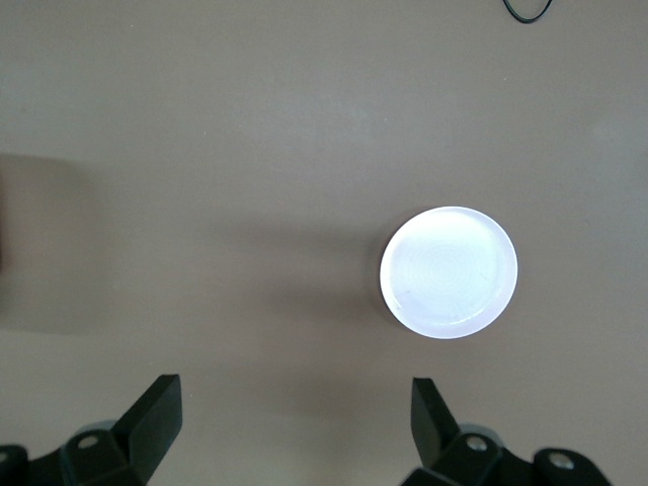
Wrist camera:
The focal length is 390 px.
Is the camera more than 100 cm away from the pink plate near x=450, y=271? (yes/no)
No
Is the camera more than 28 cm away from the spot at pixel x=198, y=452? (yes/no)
Yes
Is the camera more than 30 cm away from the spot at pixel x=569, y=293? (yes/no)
Yes
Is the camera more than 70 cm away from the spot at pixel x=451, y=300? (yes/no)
No
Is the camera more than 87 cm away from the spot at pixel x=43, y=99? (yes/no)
No
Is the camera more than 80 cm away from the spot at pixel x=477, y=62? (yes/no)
No
